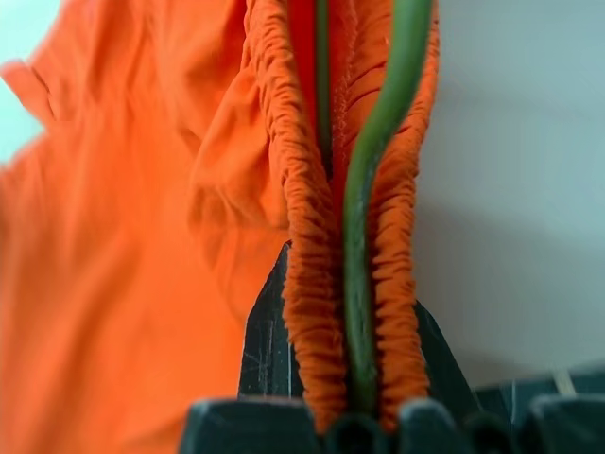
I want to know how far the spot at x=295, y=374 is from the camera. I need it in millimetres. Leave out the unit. 61
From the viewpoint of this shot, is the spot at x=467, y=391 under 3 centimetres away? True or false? false
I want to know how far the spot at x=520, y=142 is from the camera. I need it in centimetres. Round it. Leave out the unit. 20
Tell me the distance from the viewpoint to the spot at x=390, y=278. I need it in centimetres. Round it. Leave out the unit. 7
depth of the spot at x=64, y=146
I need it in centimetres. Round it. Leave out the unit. 24
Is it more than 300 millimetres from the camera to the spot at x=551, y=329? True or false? false
